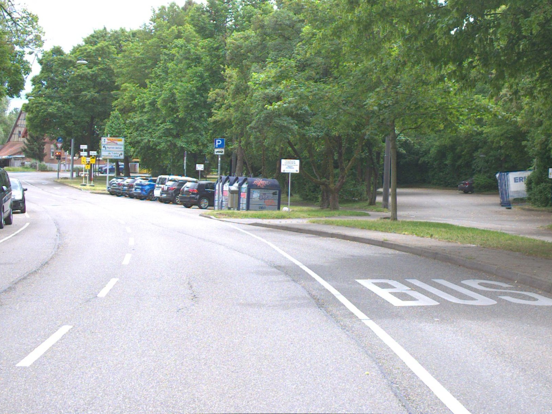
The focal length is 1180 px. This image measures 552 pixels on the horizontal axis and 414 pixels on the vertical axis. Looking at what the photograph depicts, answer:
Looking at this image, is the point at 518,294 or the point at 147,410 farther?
the point at 518,294

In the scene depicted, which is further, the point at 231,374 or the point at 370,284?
the point at 370,284

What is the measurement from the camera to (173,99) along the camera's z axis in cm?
7478

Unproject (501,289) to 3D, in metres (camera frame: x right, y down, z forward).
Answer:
(3.32, 1.21, 17.41)

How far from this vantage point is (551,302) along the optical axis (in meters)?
15.7

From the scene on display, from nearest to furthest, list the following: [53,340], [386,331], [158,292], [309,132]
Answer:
[53,340] → [386,331] → [158,292] → [309,132]

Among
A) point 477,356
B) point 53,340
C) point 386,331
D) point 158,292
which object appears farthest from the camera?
point 158,292

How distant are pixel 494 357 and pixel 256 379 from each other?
242 cm

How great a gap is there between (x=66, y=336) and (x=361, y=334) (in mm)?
3003

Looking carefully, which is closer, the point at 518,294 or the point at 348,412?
the point at 348,412

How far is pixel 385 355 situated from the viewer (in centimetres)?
1067

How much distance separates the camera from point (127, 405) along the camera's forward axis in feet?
26.9

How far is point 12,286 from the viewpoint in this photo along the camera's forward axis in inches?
685

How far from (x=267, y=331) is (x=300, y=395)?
370 cm

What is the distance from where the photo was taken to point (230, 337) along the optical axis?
11963 millimetres

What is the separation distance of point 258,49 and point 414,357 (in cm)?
4372

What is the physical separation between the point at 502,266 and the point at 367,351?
381 inches

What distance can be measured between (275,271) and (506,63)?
23.6ft

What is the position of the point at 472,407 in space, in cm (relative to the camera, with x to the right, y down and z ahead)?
(135, 137, 810)

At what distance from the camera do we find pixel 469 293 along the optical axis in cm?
1677

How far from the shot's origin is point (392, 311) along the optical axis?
1435 cm

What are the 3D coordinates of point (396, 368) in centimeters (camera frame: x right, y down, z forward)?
(101, 134, 987)

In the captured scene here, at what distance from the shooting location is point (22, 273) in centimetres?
1986
